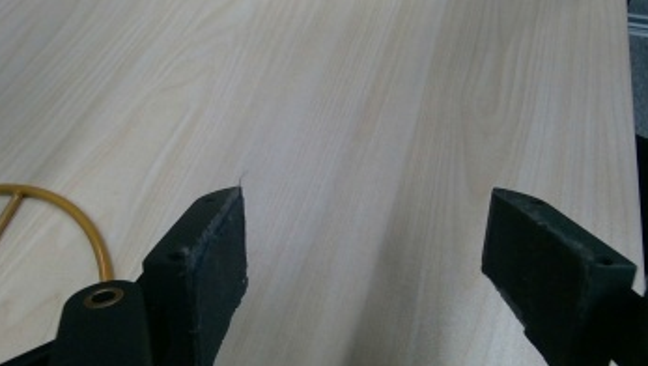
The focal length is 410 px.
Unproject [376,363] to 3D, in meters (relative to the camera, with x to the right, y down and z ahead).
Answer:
(0.020, 0.070, 0.155)

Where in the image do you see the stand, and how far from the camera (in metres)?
(19, 193), 0.207 metres

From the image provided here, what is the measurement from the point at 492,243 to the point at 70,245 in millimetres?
186

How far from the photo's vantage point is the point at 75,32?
276 millimetres

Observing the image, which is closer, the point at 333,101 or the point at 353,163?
the point at 353,163

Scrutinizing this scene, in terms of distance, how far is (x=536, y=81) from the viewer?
0.222m

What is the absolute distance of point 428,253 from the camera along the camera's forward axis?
176mm

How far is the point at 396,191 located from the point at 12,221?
190 millimetres

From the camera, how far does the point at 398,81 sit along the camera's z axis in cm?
22.9

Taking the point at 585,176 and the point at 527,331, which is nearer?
the point at 527,331

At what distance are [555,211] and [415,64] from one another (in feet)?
0.542

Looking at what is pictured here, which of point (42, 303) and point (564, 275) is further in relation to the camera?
point (42, 303)

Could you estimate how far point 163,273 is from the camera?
70mm

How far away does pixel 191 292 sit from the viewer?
72mm

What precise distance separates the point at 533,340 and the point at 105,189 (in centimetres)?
20.0

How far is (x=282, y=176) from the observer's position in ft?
0.664

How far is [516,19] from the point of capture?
0.815 ft

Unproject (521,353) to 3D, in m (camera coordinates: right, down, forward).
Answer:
(0.076, 0.066, 0.152)
